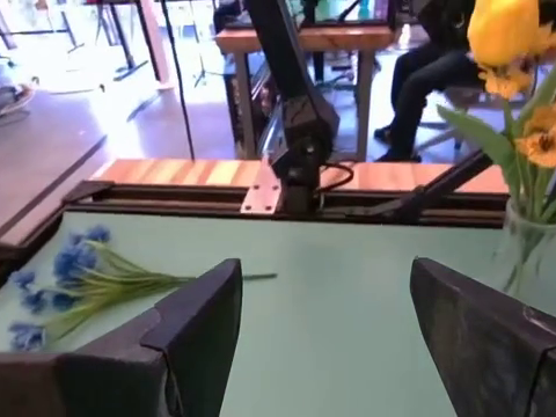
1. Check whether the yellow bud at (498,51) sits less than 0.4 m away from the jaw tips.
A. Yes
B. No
A
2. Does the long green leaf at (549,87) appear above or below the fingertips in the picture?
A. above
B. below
A
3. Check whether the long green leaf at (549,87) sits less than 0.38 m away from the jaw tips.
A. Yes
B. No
A
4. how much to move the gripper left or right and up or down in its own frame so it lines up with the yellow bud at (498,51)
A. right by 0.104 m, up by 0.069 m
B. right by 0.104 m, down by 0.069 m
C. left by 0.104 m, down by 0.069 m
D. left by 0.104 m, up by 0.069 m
A
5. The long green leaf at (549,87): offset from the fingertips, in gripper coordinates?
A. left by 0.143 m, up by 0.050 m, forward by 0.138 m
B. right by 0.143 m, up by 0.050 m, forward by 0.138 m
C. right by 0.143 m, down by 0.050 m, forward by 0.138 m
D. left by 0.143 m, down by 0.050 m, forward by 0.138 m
B
